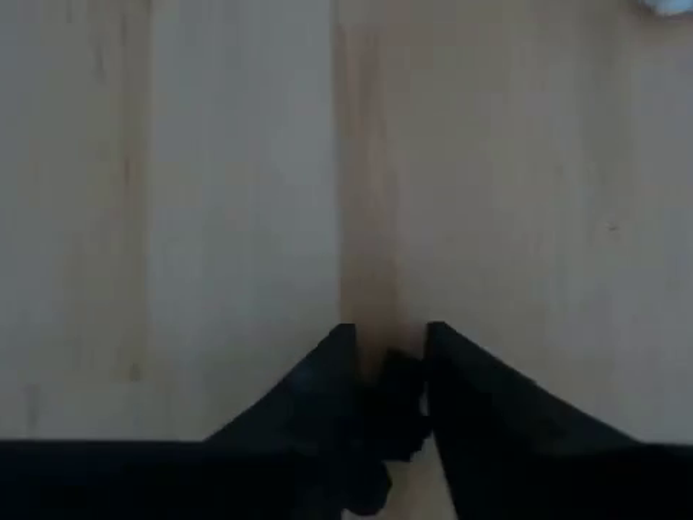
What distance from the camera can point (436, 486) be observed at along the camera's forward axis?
0.10 m

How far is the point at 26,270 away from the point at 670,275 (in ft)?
0.47

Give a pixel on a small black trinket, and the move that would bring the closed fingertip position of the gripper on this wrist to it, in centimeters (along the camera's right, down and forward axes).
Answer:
(397, 379), offset (0.1, 0.6, -1.1)

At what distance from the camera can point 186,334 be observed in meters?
0.10

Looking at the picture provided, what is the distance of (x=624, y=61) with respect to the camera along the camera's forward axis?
10.9 cm

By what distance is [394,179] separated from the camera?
106 millimetres

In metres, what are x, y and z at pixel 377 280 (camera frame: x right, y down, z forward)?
(0.007, 0.005, 0.104)

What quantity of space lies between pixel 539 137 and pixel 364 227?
0.04 meters

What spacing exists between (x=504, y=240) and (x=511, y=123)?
2.7cm

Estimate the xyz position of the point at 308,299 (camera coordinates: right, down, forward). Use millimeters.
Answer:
(-8, 9, 104)

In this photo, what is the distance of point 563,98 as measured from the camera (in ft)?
0.35

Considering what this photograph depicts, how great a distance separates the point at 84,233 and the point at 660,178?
13.0 cm

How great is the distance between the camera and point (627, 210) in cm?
10.6

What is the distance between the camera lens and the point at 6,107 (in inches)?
4.18

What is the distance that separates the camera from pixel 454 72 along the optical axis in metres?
0.11
